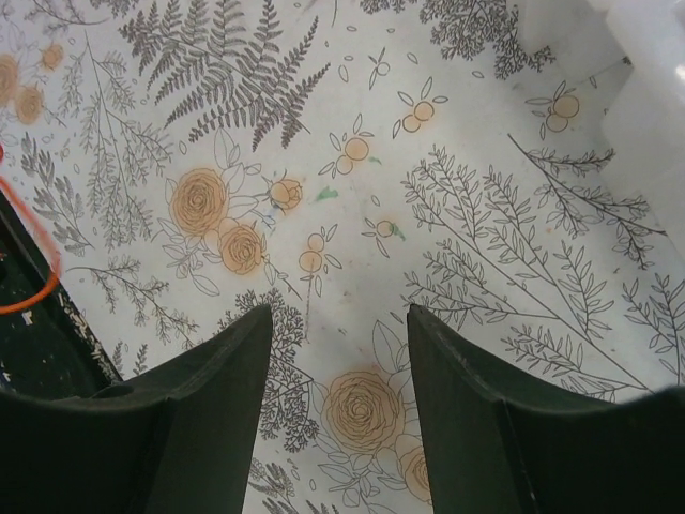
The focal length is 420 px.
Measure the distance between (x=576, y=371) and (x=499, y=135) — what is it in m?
0.10

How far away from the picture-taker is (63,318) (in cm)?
28.6

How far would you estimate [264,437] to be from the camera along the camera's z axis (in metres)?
0.22

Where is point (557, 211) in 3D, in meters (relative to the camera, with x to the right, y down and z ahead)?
(0.091, -0.021, 0.177)

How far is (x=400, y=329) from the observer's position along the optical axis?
198 millimetres

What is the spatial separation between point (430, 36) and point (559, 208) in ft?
0.33

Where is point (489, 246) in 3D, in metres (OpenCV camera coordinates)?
(0.065, -0.007, 0.186)

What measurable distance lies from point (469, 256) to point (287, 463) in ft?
0.45

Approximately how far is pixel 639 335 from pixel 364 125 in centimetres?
15.1

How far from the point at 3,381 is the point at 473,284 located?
330mm

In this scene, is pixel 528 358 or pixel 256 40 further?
pixel 256 40

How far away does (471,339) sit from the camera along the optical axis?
18.6 centimetres

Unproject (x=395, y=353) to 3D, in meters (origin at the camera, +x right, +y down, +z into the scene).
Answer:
(0.025, 0.043, 0.198)

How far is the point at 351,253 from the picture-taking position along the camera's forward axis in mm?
208

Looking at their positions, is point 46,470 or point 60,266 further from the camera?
point 60,266

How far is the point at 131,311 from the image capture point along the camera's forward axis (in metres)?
0.26

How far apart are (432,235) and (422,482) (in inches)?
4.45

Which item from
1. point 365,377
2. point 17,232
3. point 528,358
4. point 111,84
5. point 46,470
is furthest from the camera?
point 17,232

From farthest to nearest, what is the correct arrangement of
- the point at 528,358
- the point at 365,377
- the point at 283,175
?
1. the point at 283,175
2. the point at 365,377
3. the point at 528,358

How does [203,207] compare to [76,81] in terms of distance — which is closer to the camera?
[203,207]

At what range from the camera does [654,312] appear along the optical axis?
0.16 metres

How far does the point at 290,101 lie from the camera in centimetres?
22.5

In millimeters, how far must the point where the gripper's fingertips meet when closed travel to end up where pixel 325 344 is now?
65

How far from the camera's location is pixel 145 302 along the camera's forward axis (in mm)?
253

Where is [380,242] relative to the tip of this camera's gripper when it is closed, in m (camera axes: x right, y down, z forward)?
(0.020, -0.028, 0.054)

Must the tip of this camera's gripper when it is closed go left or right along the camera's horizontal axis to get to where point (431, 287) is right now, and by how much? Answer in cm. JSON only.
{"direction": "right", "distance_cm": 4.2}

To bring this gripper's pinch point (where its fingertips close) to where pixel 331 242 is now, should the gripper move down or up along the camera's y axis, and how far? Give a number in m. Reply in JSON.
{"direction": "up", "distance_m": 0.029}
